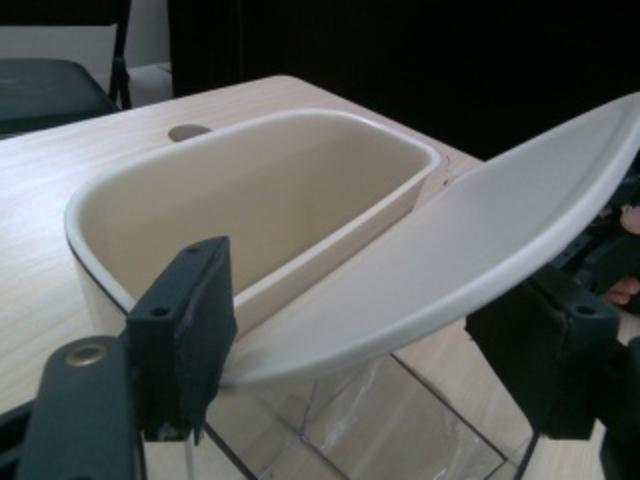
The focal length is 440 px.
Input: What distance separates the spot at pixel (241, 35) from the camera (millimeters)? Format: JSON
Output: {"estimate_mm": 1163}
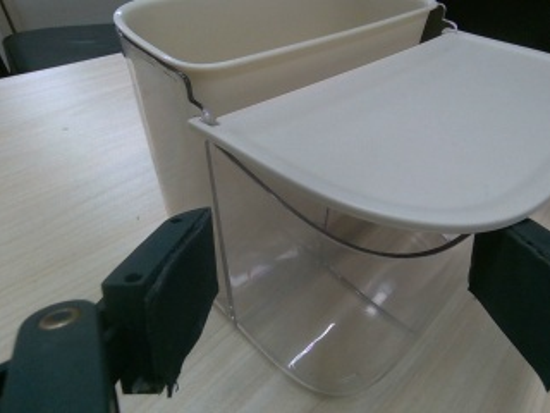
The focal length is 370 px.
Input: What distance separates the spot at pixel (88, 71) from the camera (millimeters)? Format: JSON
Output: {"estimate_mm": 427}
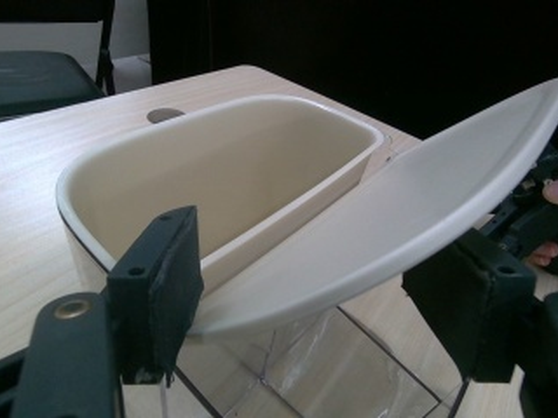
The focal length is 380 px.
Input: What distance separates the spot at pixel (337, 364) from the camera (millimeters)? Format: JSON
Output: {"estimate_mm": 248}
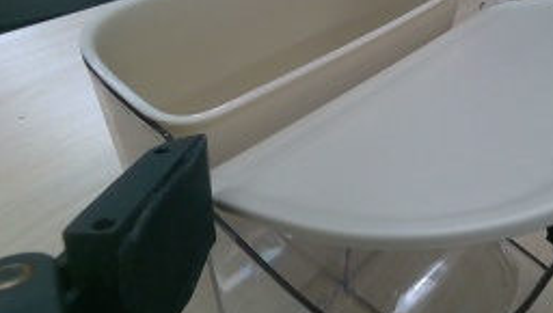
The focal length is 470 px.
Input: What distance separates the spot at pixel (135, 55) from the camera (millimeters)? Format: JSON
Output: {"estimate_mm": 172}
